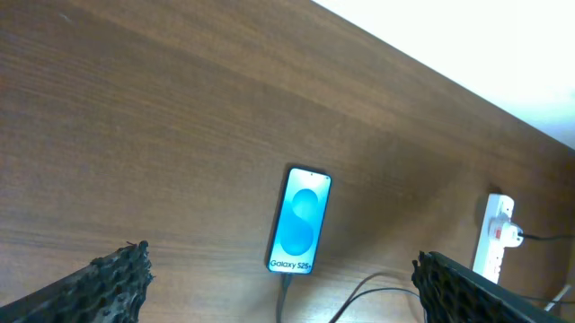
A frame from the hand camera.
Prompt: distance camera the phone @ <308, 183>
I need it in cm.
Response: The phone @ <308, 183> sits about 44.7 centimeters away.

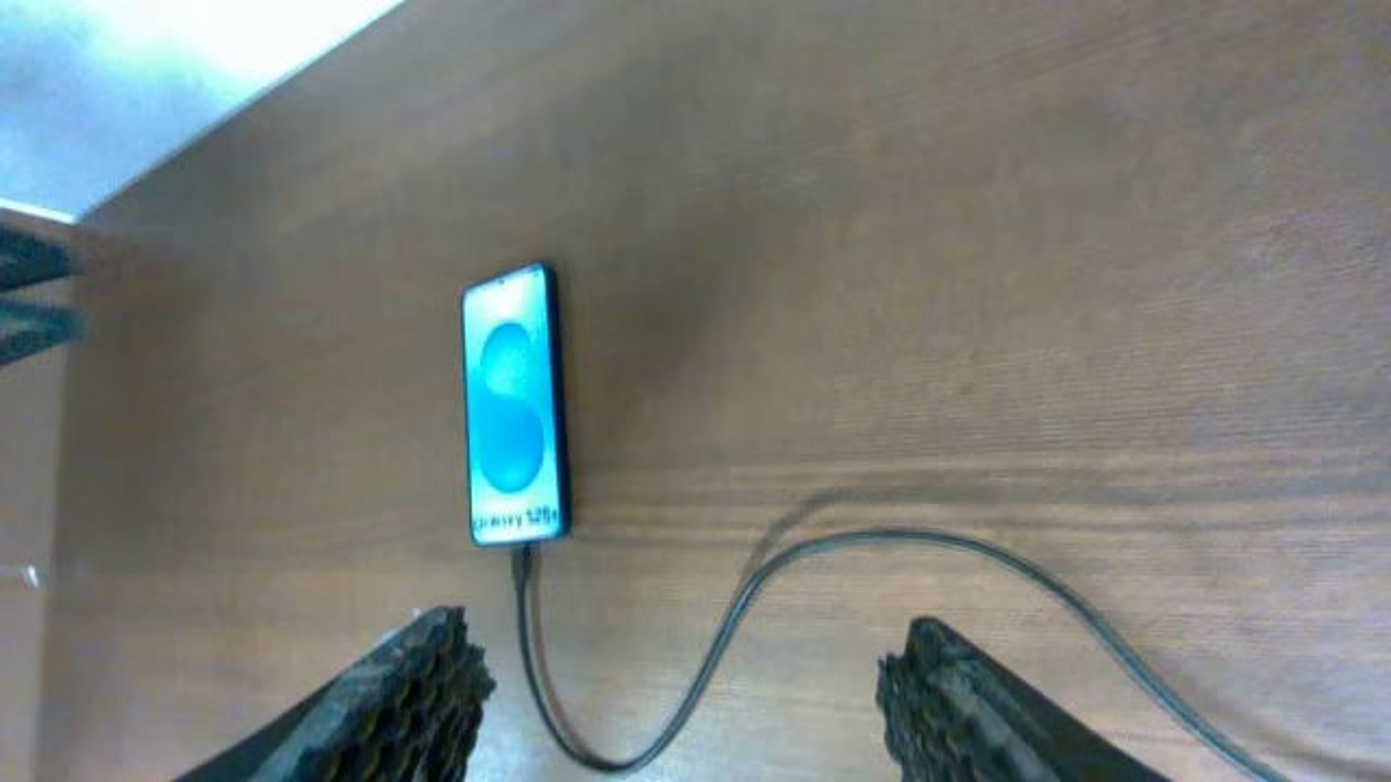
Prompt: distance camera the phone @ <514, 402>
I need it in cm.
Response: The phone @ <514, 402> sits about 41.1 centimeters away.

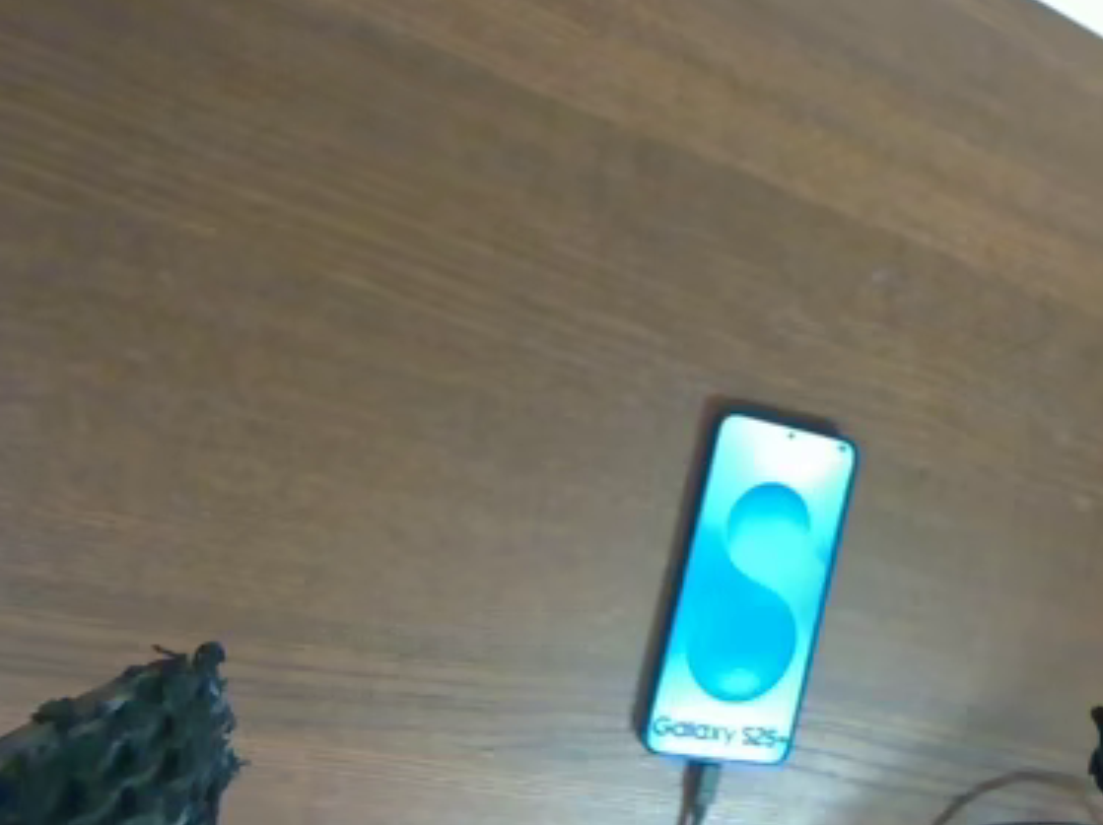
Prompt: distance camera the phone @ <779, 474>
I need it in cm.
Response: The phone @ <779, 474> sits about 44.6 centimeters away.

